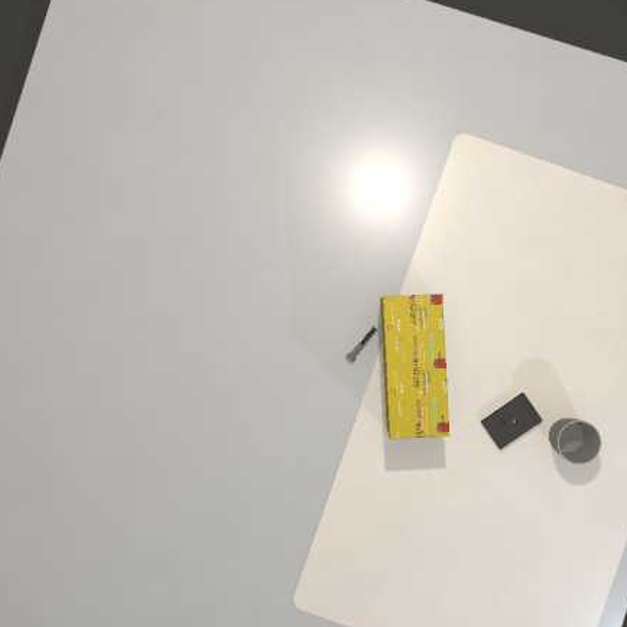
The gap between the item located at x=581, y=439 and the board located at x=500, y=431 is 1.4 centimetres.
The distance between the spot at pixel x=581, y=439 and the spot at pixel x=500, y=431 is 10.5 centimetres.
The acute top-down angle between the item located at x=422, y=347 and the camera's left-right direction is 87 degrees.
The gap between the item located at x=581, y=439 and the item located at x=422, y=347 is 13.3 centimetres.
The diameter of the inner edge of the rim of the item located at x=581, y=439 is 4.9 centimetres.
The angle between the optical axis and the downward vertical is 3 degrees.
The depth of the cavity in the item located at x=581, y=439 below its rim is 5.8 centimetres.
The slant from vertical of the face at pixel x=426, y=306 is 90 degrees.
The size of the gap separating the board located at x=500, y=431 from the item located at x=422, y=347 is 5.0 centimetres.
